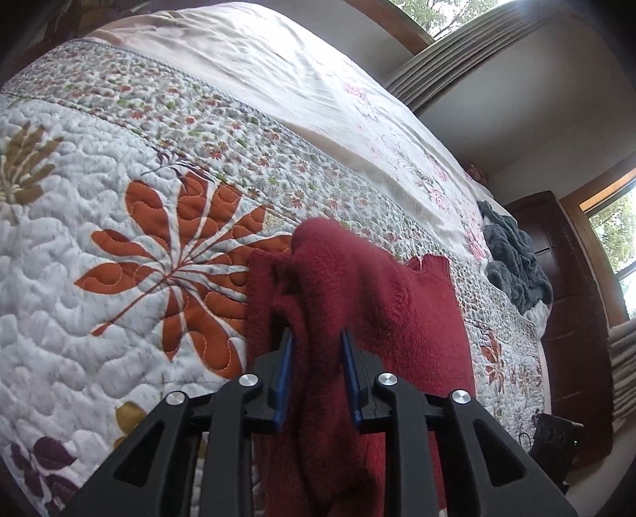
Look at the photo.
The depth of the pale sheet at (302,68) is 46 cm.
The depth of the crumpled grey blanket at (512,259) is 76 cm.
The vector from the crumpled grey blanket at (512,259) to the pale sheet at (302,68) has a length of 99 cm.
Along the optical axis, point (430,148) lies beyond point (276,128) by 52 cm.
The depth of point (267,117) is 28 cm.
The distance between the lens and point (397,89) is 115 cm.
The segment joining point (267,117) and point (276,128) has a length of 2 cm.
distance from point (158,168) to point (187,391) is roughly 16 cm
